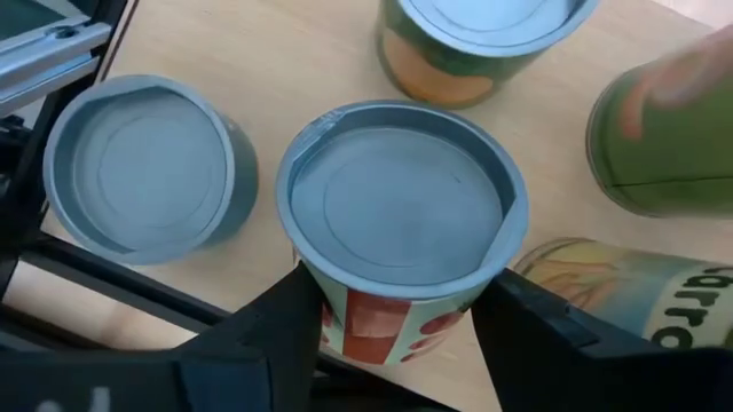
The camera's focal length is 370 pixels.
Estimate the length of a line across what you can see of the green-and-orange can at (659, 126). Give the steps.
Real size ~ 5.8 cm
Edge pixels: (659, 60), (659, 215)
Size in the image = 215 - 60 = 155 px
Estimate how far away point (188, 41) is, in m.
0.145
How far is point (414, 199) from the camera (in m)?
0.092
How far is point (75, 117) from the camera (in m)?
0.111
